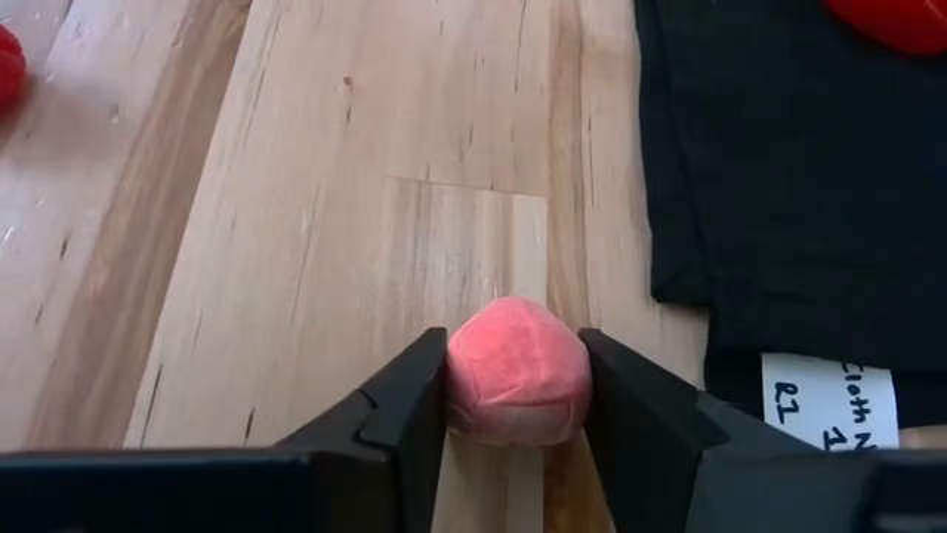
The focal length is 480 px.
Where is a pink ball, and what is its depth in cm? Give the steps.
Pixel: (518, 356)
Edges: (519, 298), (519, 443)
Size in the image = 443 - 298 = 145 px
Real size ≈ 2.8 cm
Depth = focal length · real size / size in the image = 480 · 2.8 / 145 = 9.3 cm
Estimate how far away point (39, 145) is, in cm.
11.4
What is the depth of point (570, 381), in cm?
8.7
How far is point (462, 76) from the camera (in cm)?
13.9
